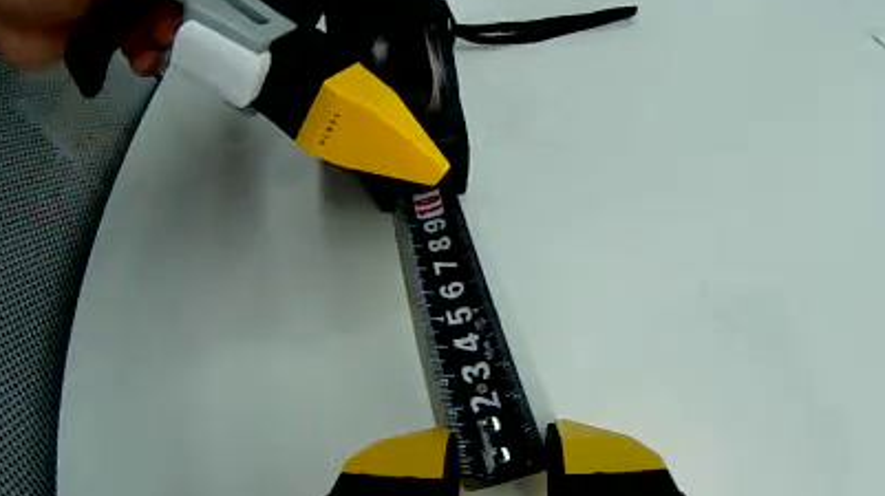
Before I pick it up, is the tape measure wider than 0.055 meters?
No.
